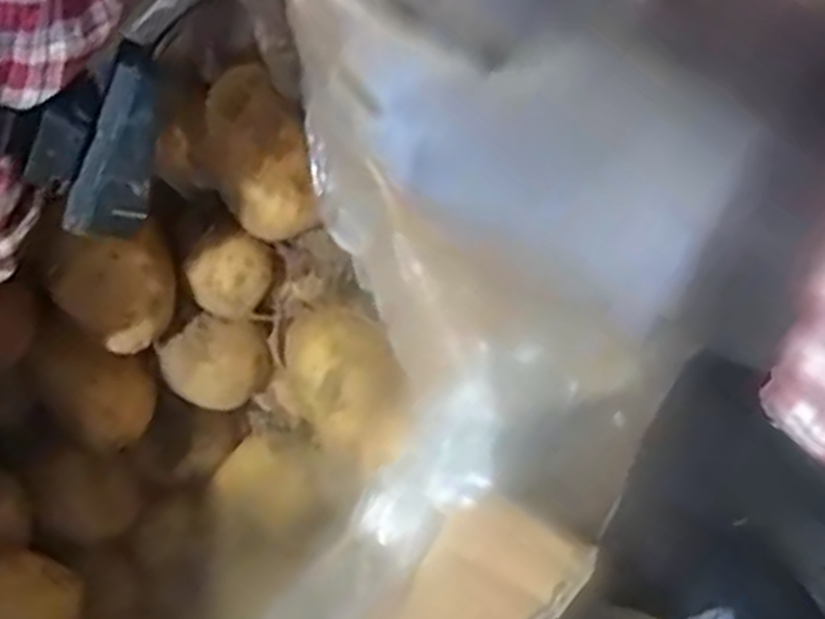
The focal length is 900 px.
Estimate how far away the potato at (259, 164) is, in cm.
51.6
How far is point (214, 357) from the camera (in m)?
0.54
